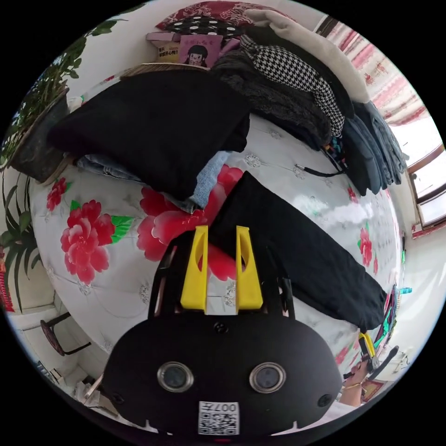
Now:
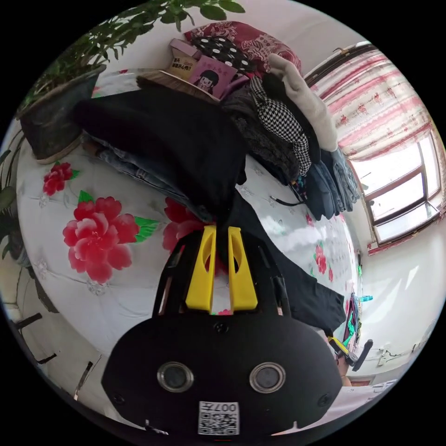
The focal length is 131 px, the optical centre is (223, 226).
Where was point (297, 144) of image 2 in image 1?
[319, 94]
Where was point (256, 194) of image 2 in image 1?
[272, 163]
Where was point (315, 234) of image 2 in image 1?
[360, 213]
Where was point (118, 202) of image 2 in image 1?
[98, 203]
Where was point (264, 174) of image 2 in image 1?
[284, 137]
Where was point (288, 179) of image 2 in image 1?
[319, 141]
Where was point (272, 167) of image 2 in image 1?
[294, 128]
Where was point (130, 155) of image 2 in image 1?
[91, 155]
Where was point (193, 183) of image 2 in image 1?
[126, 164]
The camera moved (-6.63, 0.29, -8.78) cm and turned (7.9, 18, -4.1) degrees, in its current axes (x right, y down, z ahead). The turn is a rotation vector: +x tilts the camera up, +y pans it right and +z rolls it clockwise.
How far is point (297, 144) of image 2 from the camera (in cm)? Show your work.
Match in image 1: (319, 94)
Lens distortion: too large to triangulate
Depth ≈ 35.1 cm
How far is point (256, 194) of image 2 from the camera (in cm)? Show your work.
Match in image 1: (272, 163)
Lens distortion: too large to triangulate
Depth ≈ 36.1 cm
